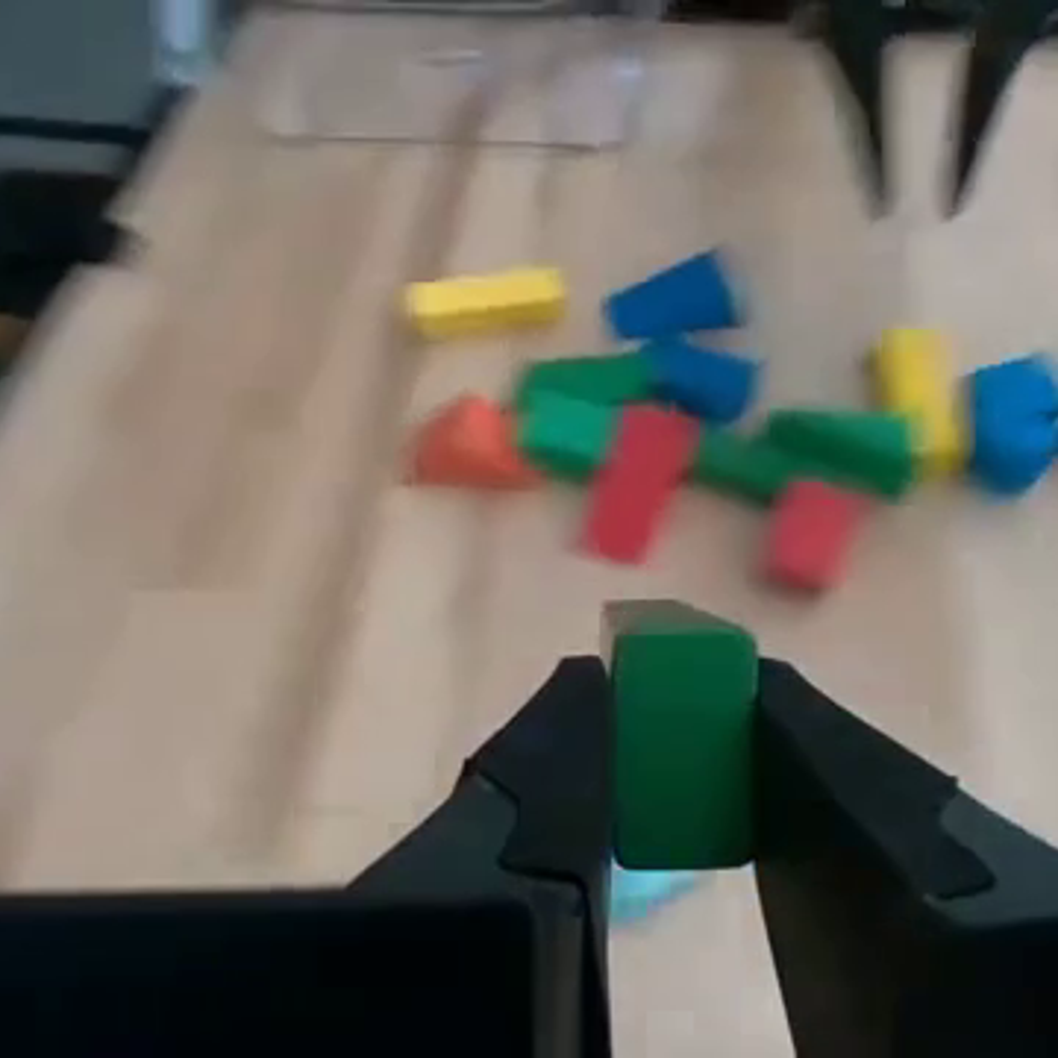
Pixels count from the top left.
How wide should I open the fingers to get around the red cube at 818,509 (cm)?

About 3.1 cm.

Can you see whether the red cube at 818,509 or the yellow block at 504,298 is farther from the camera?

The yellow block.

